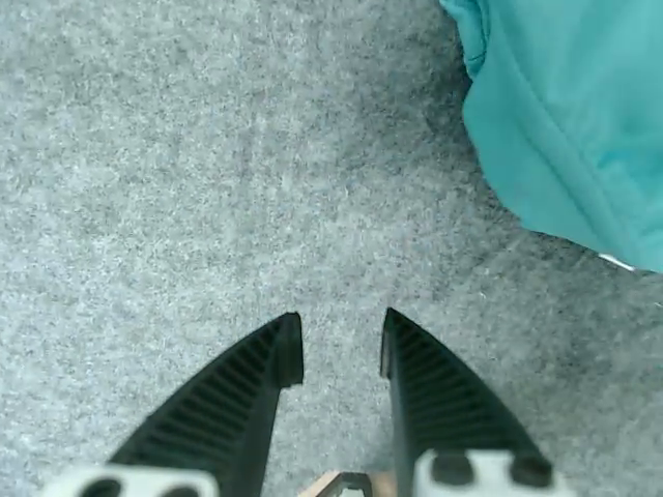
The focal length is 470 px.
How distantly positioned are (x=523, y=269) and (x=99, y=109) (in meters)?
0.181

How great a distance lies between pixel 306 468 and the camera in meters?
0.232

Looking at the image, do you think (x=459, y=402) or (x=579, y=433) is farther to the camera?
(x=579, y=433)

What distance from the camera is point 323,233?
0.633ft

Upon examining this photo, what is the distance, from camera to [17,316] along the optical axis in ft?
0.669

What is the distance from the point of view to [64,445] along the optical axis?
0.227 meters

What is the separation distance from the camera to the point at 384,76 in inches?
6.80

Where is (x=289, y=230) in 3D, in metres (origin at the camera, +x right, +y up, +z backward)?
(-0.017, 0.008, -0.192)

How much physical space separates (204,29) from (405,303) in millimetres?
133

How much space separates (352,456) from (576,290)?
13.0 centimetres

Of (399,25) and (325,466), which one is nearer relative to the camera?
(399,25)

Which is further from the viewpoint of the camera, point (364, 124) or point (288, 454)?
point (288, 454)

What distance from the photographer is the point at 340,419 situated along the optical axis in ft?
0.733

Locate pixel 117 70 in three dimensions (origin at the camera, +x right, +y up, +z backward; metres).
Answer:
(-0.077, 0.065, -0.171)

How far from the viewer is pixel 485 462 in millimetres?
75

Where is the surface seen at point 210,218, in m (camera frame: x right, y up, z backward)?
(-0.049, 0.013, -0.190)

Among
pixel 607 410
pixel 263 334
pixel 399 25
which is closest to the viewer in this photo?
pixel 263 334

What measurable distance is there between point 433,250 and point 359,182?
0.043m

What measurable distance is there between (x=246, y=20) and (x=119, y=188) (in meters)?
0.081

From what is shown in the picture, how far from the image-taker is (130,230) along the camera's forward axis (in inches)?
7.55

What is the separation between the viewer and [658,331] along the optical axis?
21.1 cm

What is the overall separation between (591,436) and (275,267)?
0.177m

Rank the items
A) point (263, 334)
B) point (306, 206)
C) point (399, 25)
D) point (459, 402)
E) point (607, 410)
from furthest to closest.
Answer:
point (607, 410)
point (306, 206)
point (399, 25)
point (263, 334)
point (459, 402)
